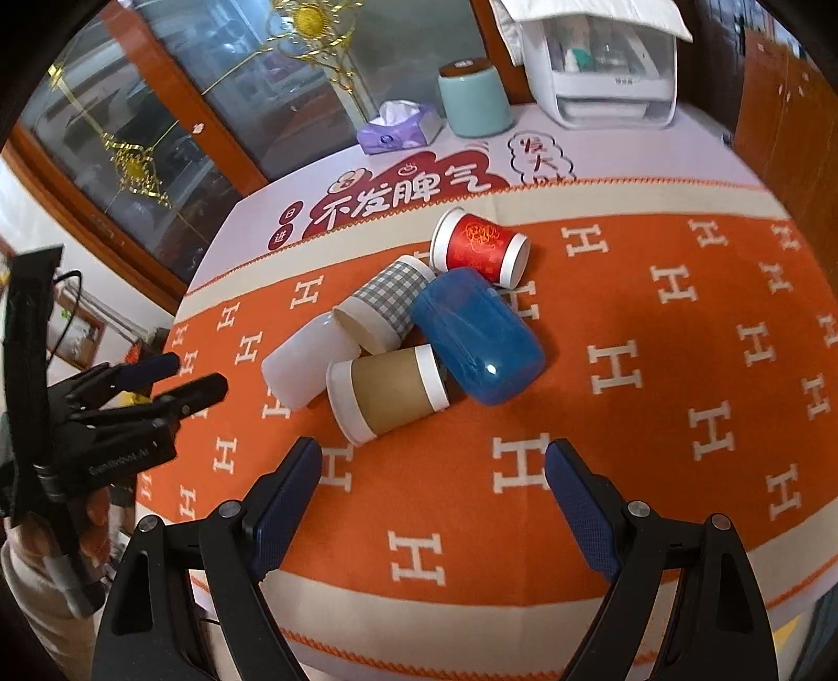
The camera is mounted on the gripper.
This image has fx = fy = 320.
If the picture were rotated 270 degrees clockwise, would the white cup at pixel (x=295, y=370) appear above or below the red cup at pixel (x=466, y=240)?
A: below
B: above
Answer: A
When the white cup at pixel (x=295, y=370) is spotted before the blue plastic cup at pixel (x=481, y=341) during a straight side-to-side glance across the photo, toward which side, left or right, is the glance moving?
A: left
B: right
Answer: B
To crop the red cup at pixel (x=466, y=240) out of the photo while keeping the white cup at pixel (x=295, y=370), which edge should you trim from: top or bottom?
A: bottom
B: top
Answer: B
